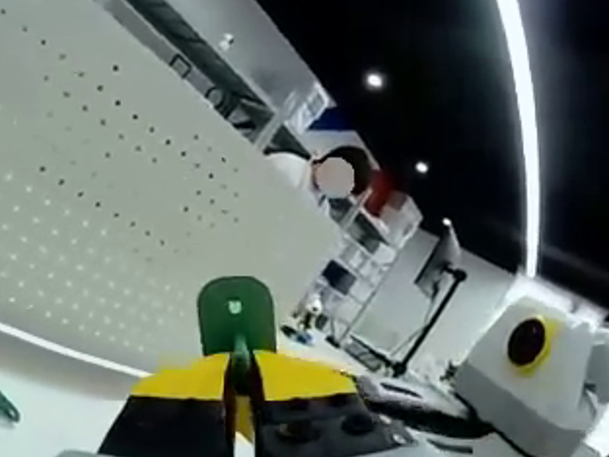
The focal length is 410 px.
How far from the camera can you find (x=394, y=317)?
551.5 centimetres

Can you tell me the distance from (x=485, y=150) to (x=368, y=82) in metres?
1.406

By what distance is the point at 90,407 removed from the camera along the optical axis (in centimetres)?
40.1

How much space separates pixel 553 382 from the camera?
14.8 centimetres

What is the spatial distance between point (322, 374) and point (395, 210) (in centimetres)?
537.4

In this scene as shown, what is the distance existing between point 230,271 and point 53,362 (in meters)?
0.280

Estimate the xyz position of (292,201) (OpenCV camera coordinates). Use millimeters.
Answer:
(-17, -40, 613)

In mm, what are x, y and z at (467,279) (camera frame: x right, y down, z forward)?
(2464, 817, 5824)

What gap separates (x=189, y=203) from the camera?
492mm

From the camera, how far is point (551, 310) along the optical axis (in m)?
0.170

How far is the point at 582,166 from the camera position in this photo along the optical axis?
317.7 cm

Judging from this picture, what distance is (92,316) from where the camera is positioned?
0.464 m

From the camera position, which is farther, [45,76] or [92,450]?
[92,450]

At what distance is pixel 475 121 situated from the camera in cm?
356.8

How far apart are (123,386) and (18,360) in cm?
16.5

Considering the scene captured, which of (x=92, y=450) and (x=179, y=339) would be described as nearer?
(x=92, y=450)

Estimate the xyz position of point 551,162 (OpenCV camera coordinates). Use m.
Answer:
(2.408, -0.516, 3.409)

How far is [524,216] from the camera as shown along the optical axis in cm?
462.9

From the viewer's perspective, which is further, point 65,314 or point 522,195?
point 522,195

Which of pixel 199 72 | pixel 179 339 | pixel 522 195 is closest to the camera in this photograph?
pixel 179 339

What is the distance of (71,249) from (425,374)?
147.61 inches

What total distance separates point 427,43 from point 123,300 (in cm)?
316.6

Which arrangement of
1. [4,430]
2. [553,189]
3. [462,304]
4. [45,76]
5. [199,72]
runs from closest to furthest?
[4,430] → [45,76] → [199,72] → [553,189] → [462,304]
